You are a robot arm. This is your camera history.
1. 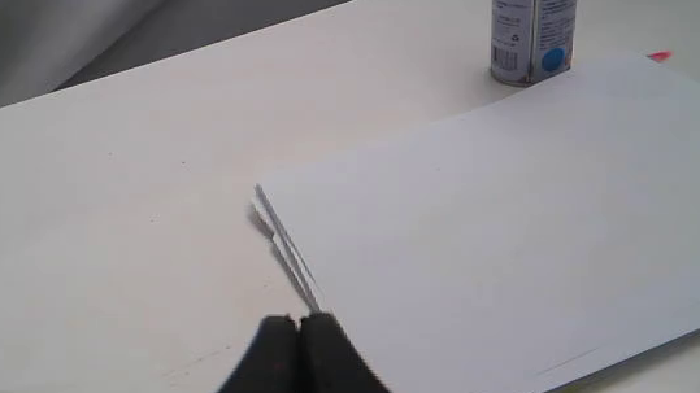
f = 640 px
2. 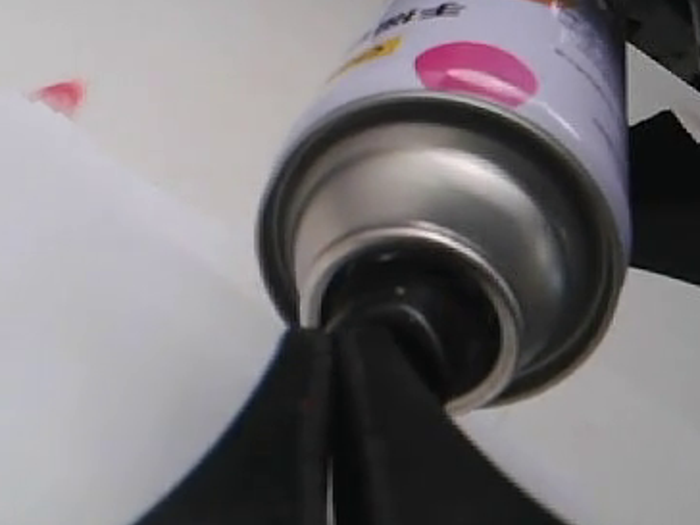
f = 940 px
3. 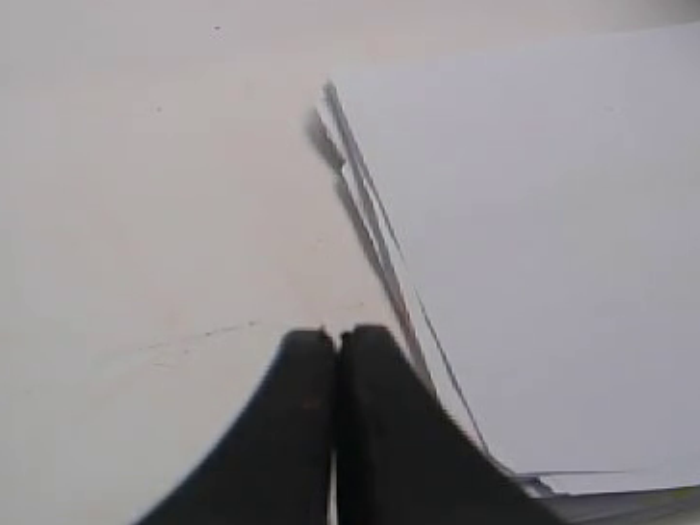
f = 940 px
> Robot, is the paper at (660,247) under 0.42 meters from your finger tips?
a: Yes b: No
a
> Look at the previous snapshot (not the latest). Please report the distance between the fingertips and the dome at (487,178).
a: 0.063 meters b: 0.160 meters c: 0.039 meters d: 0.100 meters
c
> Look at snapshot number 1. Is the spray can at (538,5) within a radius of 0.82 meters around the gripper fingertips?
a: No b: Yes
b
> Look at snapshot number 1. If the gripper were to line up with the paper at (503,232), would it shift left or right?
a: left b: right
b
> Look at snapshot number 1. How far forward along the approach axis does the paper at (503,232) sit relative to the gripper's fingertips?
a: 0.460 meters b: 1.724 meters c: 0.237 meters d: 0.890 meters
c
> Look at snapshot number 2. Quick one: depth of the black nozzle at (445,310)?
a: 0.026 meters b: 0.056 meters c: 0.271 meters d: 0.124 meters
d
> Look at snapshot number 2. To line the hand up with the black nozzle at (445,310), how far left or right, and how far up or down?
0.013 meters right, 0.013 meters up.
